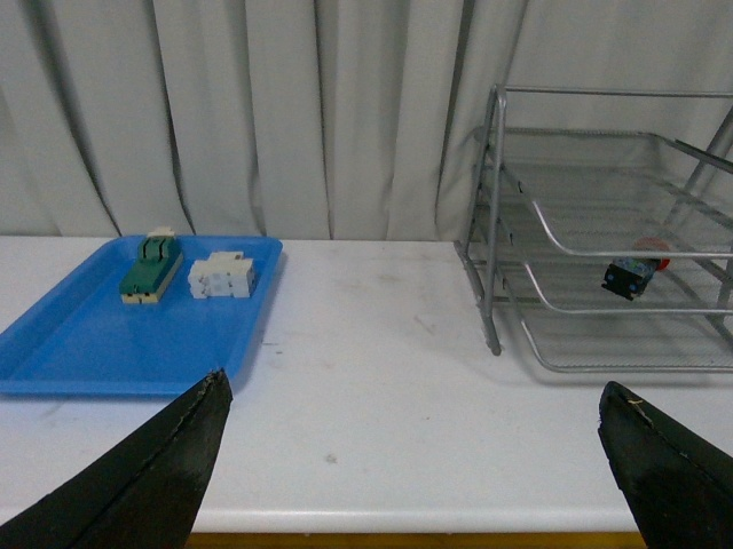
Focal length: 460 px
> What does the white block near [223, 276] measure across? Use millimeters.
around 83 mm
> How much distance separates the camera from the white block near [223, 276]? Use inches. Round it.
around 23 in
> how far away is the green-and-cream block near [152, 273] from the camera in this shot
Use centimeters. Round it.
around 59 cm
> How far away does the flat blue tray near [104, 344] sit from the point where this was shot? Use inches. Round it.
around 20 in
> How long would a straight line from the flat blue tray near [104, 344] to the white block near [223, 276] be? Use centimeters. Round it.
around 16 cm
